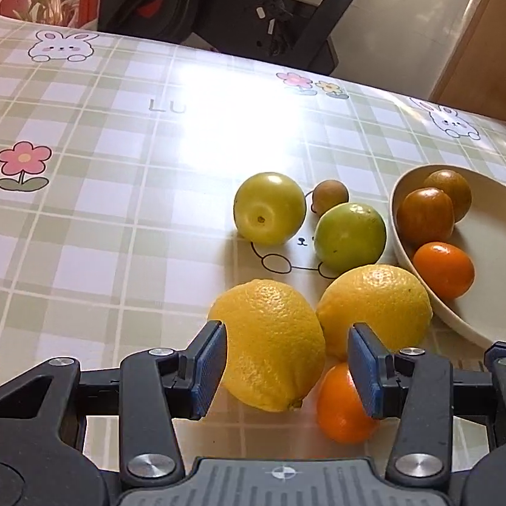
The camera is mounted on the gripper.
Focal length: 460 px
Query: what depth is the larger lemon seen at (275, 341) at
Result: 186 millimetres
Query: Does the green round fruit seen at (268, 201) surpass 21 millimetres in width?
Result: Yes
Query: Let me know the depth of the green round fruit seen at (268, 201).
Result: 265 millimetres
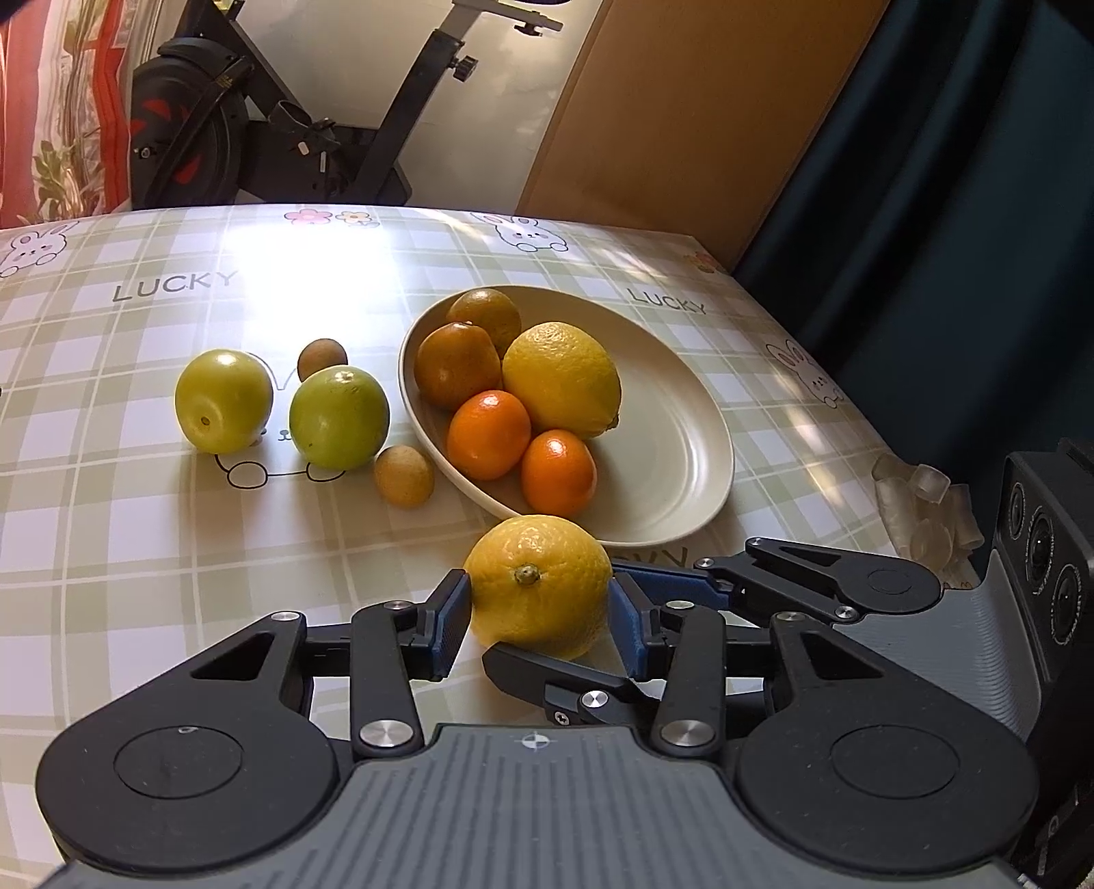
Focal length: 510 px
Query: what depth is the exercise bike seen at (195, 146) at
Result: 745 millimetres
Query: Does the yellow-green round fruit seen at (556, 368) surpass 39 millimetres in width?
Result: Yes
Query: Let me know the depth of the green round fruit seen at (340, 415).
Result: 193 millimetres
